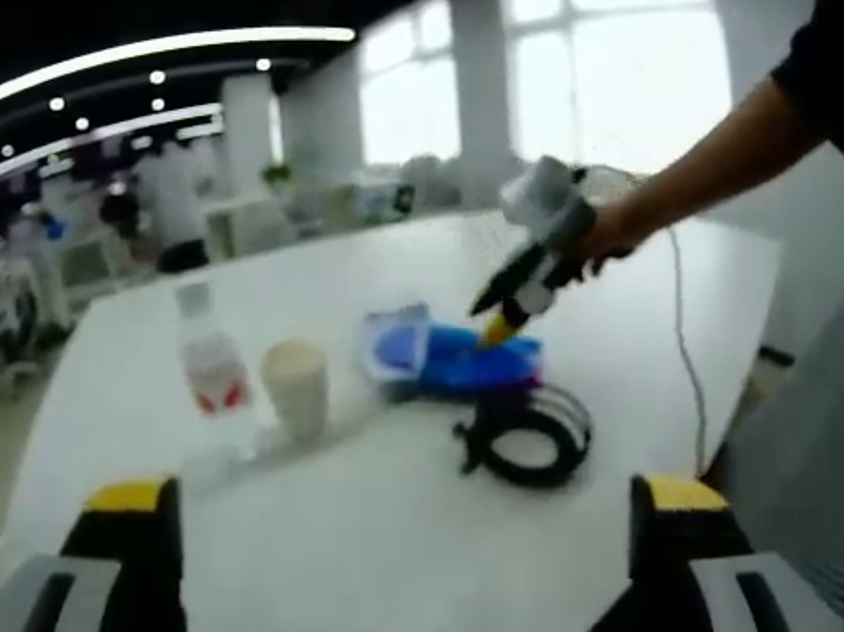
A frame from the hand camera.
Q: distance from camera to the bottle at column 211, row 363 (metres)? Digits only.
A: 0.295
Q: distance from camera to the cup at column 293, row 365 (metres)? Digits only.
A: 0.352
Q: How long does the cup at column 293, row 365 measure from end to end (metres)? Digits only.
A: 0.098
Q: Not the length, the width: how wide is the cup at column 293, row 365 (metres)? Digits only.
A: 0.056
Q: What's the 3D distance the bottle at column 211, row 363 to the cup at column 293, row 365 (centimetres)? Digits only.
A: 8.1
